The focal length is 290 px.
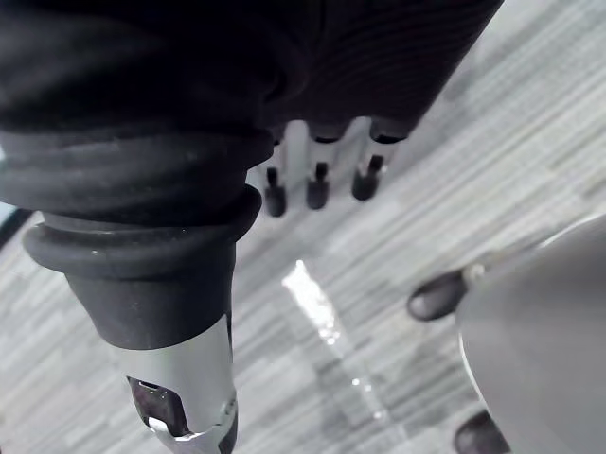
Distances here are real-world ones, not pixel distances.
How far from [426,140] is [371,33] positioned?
582 millimetres

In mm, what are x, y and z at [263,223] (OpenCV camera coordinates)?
(-74, -33, 678)

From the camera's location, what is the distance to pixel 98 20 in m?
0.04

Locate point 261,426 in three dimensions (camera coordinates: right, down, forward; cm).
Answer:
(-7.4, 42.2, 64.0)

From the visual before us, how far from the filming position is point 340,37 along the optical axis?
0.200 ft

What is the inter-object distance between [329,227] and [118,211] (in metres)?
0.58

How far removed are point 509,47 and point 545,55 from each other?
62 millimetres

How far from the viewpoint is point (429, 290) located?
538 mm

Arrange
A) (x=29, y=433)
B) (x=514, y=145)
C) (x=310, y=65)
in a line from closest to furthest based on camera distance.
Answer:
(x=310, y=65), (x=514, y=145), (x=29, y=433)

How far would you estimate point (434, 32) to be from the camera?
63 mm

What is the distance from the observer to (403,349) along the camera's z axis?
55.7 cm

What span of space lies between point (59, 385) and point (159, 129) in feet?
3.91

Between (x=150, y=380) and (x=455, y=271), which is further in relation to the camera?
(x=455, y=271)

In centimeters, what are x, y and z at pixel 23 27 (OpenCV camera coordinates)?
(-3.2, -2.5, 3.3)

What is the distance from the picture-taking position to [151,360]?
7.4cm

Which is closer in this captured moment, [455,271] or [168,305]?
[168,305]

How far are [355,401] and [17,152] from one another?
0.66 m

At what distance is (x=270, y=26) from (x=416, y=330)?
0.60m

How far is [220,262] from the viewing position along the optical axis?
70mm

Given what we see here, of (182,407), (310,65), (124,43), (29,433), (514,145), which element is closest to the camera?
(124,43)

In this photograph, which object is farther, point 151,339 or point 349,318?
point 349,318

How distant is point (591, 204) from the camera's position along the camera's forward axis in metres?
0.47

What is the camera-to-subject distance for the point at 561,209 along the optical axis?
48.7 centimetres
